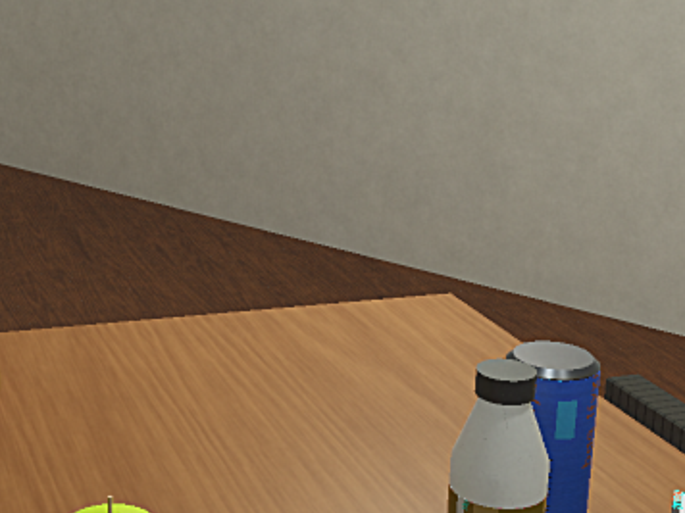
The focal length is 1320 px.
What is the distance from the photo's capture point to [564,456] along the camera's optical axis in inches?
29.62

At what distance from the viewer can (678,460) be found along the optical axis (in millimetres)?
954

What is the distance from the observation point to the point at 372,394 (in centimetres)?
104.2

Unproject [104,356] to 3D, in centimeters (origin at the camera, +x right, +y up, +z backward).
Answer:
(-19.8, -8.4, -109.4)

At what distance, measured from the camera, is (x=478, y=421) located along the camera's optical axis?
669mm

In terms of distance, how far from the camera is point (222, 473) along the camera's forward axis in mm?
898

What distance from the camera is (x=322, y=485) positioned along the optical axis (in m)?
0.889

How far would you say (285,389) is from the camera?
104.5 cm

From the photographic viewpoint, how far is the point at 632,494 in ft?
2.946

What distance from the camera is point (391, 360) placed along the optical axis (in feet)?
3.660
